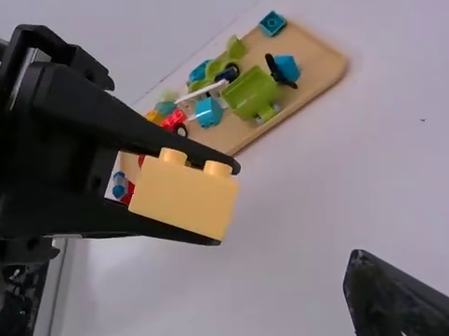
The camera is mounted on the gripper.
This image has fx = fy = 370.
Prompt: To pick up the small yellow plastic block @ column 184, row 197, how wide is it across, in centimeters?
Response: Close to 2.0 cm.

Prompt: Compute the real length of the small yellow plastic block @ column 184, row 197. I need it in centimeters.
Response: It measures roughly 3.2 cm.

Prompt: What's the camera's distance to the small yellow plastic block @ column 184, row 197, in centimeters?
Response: I'd say 12.0 cm.

